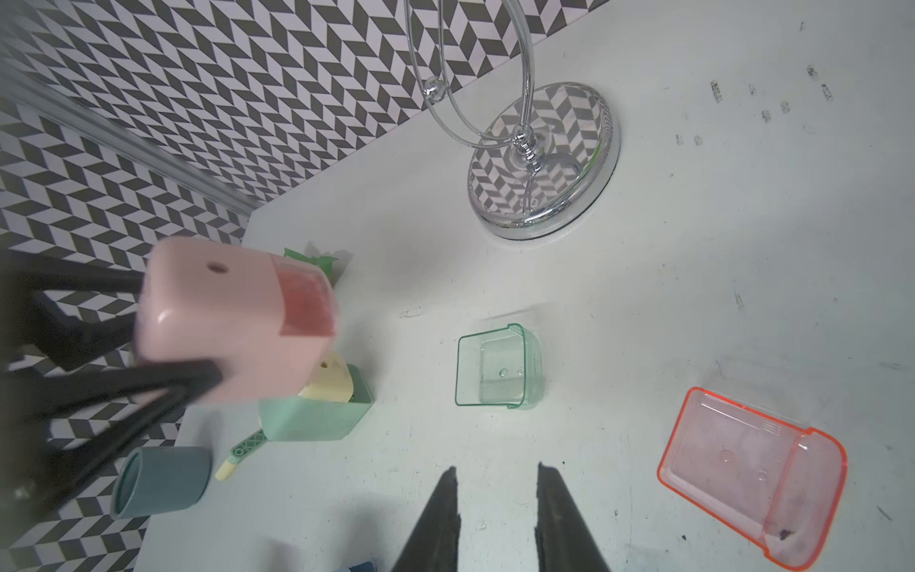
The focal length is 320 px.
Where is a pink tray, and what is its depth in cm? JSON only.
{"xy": [760, 471], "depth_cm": 16.2}
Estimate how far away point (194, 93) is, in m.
0.46
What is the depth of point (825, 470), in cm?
15.1
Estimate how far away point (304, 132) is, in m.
0.50
